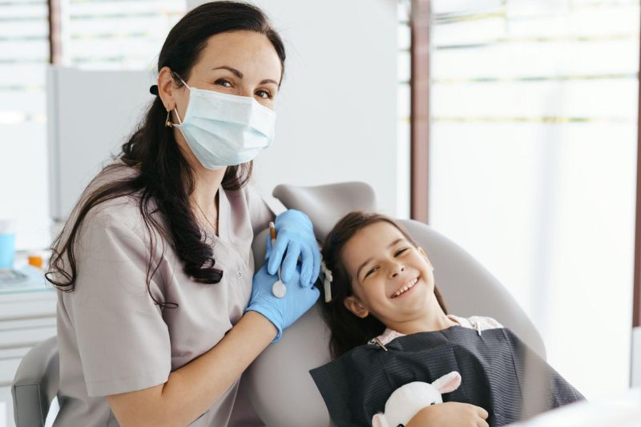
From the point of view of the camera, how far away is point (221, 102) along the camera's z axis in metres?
1.24

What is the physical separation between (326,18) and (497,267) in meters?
1.74

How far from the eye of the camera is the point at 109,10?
348 cm

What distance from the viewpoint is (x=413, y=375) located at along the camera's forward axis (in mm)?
1246

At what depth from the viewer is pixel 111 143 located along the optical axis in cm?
223

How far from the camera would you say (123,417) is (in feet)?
3.53

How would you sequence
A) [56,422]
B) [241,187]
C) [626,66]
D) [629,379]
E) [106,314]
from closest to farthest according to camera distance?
[629,379] → [106,314] → [56,422] → [241,187] → [626,66]

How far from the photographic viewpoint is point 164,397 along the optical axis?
1.08 m

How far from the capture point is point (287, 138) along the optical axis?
214cm

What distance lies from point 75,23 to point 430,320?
2.87 metres

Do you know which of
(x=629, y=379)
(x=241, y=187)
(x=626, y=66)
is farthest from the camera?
(x=626, y=66)

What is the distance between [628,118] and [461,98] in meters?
1.50

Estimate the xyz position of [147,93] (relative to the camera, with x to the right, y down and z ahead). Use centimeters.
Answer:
(-61, -42, 228)

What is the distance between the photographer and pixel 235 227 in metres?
1.41

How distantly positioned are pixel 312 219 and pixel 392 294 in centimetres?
32

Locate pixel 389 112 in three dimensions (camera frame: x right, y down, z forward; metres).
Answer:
(0.24, -0.36, 2.29)

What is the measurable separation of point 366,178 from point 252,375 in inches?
46.1

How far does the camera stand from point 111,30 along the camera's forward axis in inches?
137

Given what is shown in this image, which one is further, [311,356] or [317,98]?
[317,98]

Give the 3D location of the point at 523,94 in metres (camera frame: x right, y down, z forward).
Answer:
(0.10, -0.06, 0.33)

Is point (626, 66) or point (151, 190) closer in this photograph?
point (151, 190)

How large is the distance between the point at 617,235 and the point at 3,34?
3026 mm

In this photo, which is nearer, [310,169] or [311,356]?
[311,356]
